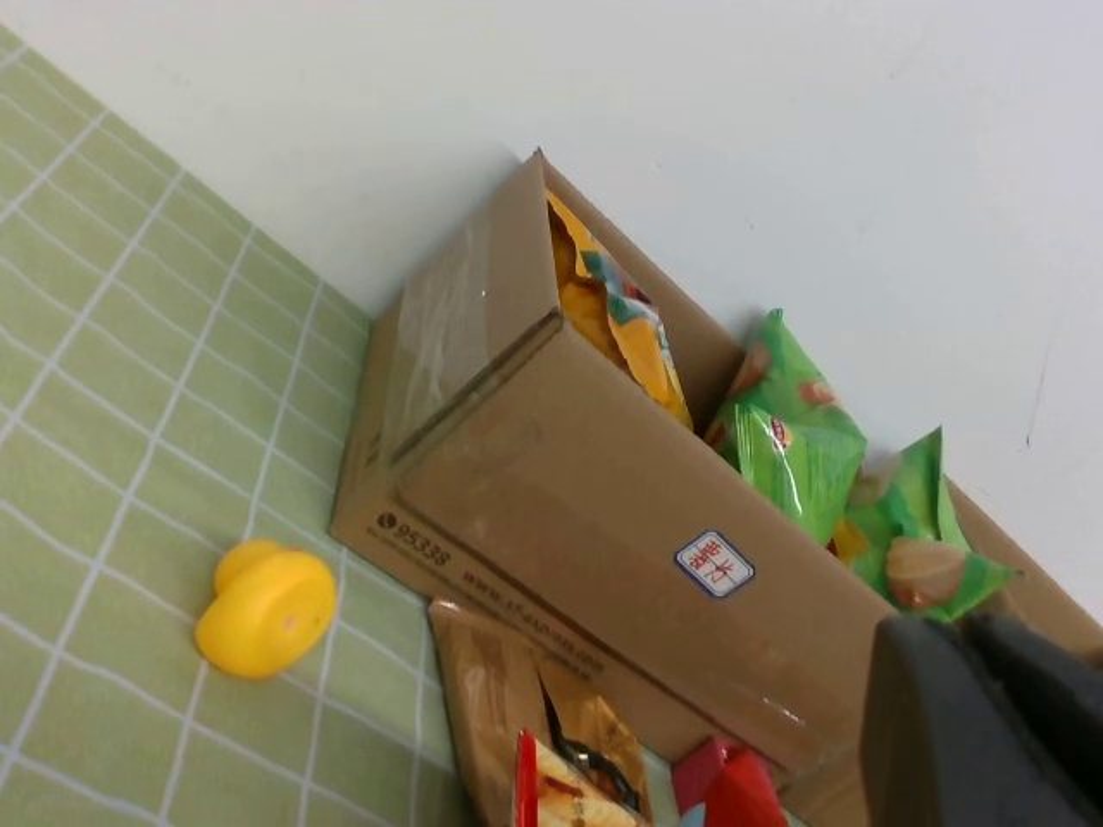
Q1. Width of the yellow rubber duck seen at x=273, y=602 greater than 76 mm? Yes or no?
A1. No

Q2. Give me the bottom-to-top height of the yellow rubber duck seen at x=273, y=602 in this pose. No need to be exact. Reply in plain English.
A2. Its top is 38 mm up.

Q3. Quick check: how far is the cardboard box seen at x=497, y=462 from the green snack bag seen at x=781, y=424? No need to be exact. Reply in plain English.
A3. That's roughly 174 mm.

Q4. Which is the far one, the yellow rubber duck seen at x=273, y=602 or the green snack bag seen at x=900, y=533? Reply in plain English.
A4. The green snack bag sits farther back.

